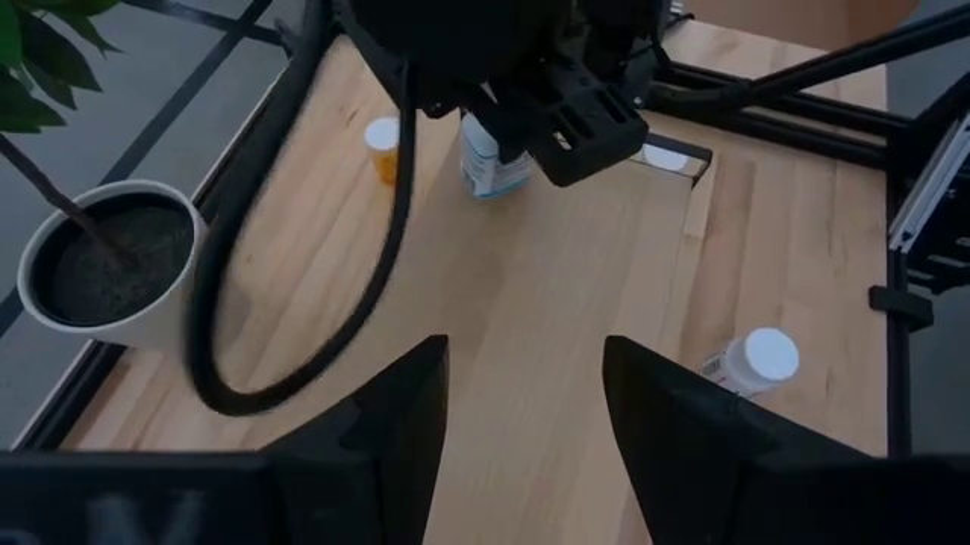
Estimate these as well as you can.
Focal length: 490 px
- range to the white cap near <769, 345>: 0.397m.
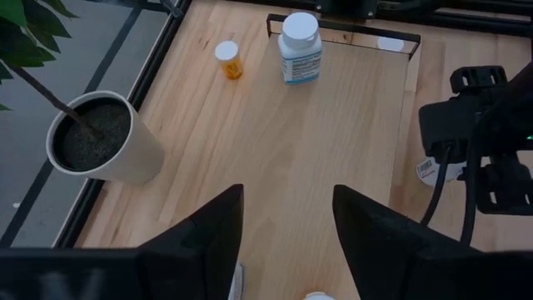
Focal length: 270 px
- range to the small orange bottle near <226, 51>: 0.503m.
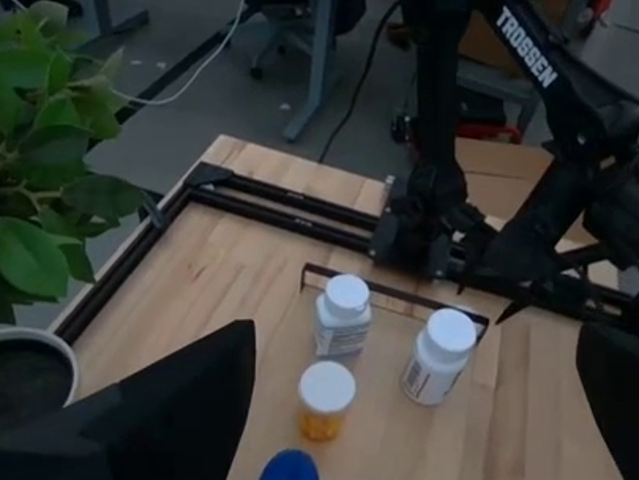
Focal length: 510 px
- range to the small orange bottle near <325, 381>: 0.414m.
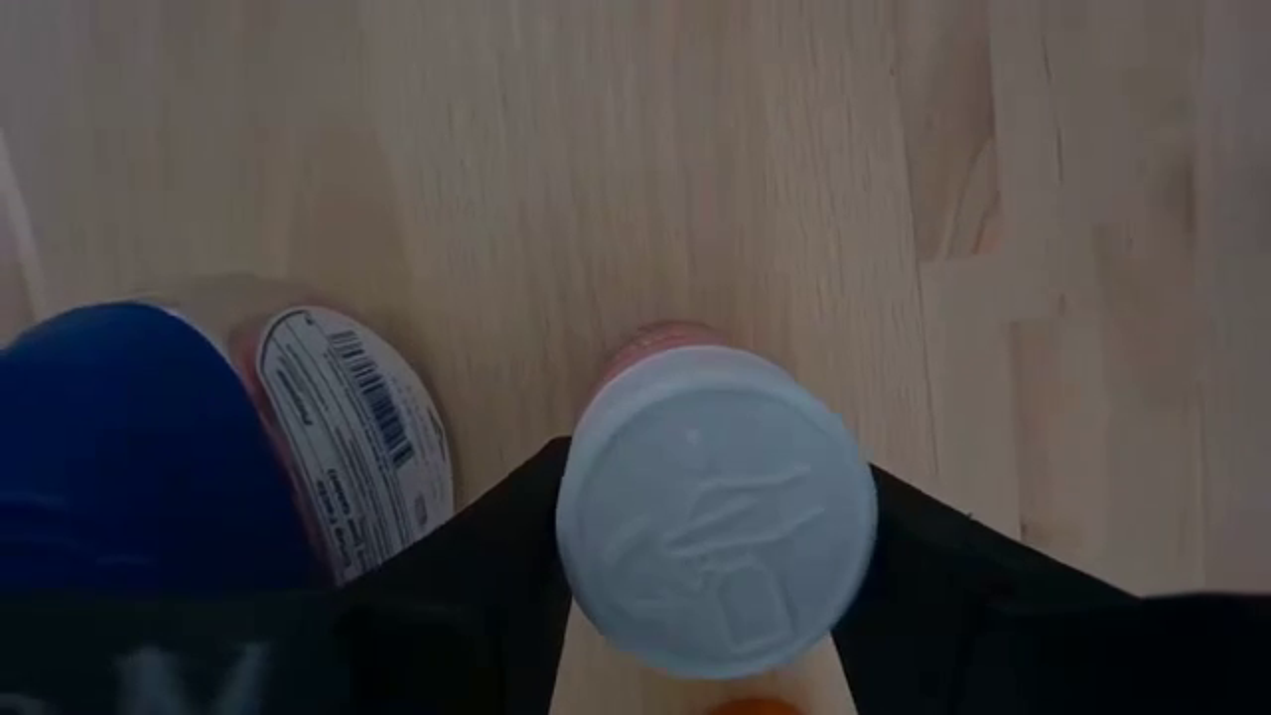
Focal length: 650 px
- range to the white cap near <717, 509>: 0.074m.
